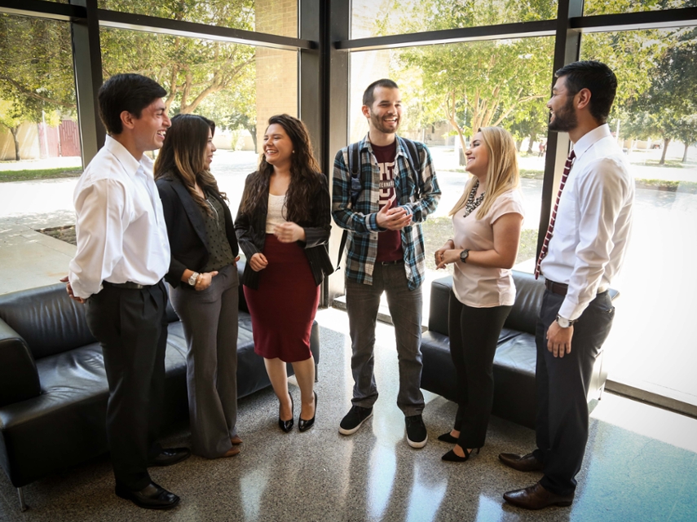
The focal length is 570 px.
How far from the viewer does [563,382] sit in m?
2.51

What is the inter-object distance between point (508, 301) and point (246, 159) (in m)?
3.06

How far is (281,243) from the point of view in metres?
3.07

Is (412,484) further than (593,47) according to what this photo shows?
No

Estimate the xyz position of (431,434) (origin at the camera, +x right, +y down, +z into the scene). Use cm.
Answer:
(49, 103, 338)

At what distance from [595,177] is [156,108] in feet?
6.05

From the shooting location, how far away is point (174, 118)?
9.14 feet

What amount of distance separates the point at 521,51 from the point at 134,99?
9.44 feet

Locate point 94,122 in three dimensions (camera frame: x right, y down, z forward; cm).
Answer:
(-165, -90, 370)

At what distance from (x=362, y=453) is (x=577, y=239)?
1.64m

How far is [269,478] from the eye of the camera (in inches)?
115

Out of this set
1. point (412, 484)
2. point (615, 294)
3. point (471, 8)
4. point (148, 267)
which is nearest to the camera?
point (148, 267)

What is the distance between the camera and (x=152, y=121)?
2445 mm

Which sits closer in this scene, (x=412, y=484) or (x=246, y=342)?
(x=412, y=484)

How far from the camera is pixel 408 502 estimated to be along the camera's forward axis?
2.75 meters

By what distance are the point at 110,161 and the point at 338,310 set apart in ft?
11.6

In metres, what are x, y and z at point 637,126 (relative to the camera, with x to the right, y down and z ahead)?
(1.87, -0.87, 3.71)

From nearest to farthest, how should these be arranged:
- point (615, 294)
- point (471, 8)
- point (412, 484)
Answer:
point (412, 484) → point (615, 294) → point (471, 8)

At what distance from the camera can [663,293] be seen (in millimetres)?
3760

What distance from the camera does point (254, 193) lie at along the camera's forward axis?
310 centimetres

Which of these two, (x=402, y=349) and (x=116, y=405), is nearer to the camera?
(x=116, y=405)

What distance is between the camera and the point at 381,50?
5051 millimetres

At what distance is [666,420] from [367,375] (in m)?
1.92
